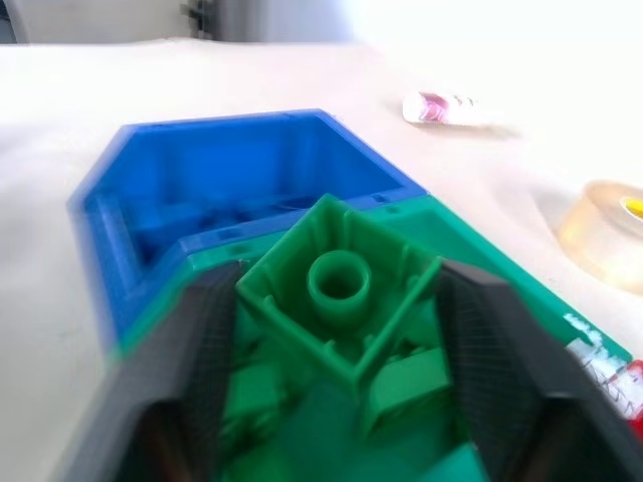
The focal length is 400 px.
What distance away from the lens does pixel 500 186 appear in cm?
43.2

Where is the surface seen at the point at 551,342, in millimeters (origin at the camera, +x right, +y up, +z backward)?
(39, -17, -65)

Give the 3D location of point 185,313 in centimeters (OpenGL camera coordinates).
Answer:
(-2.4, -1.3, -7.3)

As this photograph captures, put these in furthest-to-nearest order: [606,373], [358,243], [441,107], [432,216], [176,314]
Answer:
[441,107] → [432,216] → [606,373] → [358,243] → [176,314]

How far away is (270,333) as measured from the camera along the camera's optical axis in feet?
0.30

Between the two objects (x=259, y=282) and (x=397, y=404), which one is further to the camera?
(x=397, y=404)

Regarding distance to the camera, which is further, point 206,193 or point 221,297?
point 206,193

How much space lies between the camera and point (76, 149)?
15.08 inches

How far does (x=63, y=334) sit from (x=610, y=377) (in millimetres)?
277

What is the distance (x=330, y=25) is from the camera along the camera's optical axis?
0.89 metres

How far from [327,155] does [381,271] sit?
0.685 feet

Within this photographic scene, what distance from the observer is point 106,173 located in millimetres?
232

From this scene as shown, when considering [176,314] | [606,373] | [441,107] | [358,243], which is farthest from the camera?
[441,107]

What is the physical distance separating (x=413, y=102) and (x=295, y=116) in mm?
283

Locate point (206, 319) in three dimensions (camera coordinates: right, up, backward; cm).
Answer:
(-2.0, -1.4, -7.1)

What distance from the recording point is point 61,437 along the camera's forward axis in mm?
190

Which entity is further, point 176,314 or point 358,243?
point 358,243

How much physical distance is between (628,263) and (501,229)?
0.336 ft

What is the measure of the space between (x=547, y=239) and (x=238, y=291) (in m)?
0.36

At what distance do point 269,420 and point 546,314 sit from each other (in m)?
0.14

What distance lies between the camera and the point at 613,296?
12.40 inches

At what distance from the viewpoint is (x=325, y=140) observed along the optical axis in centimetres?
29.6

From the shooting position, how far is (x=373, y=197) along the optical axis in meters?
0.22
